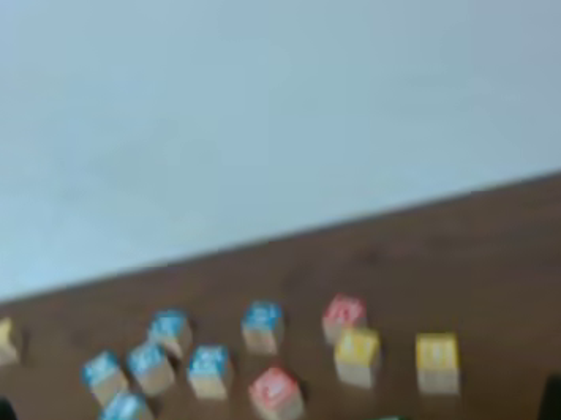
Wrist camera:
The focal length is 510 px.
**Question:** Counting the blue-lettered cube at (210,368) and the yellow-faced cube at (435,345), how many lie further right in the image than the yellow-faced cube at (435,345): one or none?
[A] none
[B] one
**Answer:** [A]

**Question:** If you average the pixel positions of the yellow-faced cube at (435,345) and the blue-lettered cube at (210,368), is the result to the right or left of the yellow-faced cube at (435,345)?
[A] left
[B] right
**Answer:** [A]

